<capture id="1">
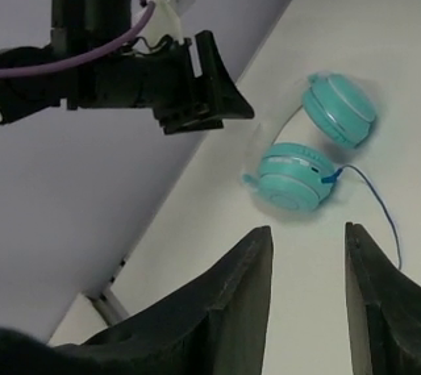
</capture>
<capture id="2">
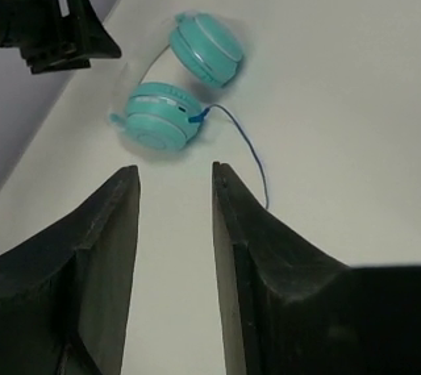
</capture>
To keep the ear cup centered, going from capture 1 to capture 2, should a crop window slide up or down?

up

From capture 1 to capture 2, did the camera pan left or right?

right

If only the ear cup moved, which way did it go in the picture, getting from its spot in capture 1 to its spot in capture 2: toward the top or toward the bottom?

toward the top

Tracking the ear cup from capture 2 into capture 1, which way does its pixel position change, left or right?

right

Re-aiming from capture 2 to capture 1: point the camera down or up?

up

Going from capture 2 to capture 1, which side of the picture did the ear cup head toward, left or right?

right

